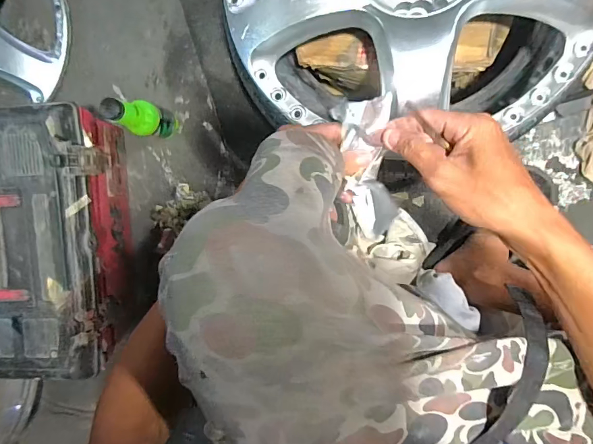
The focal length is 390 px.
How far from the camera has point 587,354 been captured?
0.313m

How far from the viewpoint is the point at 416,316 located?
10.96 inches

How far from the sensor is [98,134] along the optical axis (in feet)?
2.062

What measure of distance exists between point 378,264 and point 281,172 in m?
0.445

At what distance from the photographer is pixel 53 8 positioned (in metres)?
0.706

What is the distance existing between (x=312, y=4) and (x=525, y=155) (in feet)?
1.516

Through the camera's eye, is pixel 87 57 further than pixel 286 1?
Yes

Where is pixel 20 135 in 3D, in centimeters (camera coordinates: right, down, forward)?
(-39.1, -12.2, 52.2)

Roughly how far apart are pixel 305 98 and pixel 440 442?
0.427 metres

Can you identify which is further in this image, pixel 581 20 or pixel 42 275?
pixel 42 275

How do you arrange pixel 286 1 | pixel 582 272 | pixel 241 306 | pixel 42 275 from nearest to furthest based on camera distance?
pixel 241 306 < pixel 582 272 < pixel 286 1 < pixel 42 275

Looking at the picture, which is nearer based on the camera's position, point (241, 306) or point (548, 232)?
point (241, 306)

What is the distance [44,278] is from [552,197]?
807 mm

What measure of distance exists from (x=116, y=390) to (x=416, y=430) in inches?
10.02

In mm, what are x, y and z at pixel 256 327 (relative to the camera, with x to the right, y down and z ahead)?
(-19, 49, 180)

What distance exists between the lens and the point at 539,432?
359 millimetres

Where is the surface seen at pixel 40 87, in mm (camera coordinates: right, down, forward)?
(-484, -254, 697)

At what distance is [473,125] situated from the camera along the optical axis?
1.016ft

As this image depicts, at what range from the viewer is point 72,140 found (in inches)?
21.38

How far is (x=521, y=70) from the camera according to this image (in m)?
0.529

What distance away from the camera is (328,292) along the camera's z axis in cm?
19.2

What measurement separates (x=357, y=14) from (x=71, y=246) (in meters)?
0.497

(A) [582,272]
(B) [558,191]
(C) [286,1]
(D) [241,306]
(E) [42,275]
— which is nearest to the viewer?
(D) [241,306]
